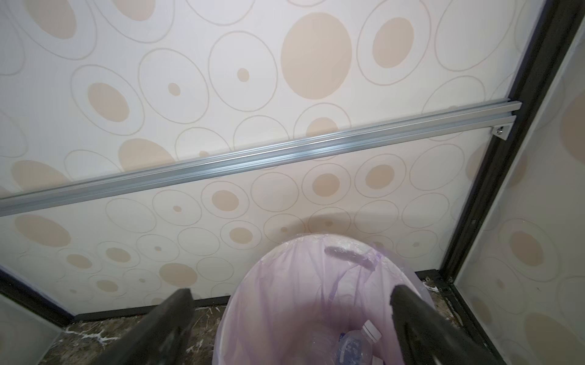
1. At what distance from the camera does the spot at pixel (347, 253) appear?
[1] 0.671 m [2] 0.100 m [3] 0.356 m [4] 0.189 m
3
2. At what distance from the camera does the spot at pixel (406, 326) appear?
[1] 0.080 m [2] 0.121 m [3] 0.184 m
1
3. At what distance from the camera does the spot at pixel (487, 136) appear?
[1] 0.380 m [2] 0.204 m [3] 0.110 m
1
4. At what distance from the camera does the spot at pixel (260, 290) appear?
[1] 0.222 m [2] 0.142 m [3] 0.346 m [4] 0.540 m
3
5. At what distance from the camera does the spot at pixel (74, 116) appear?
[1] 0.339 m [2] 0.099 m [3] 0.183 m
1
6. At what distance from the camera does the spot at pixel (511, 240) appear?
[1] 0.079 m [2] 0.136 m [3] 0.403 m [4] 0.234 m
3
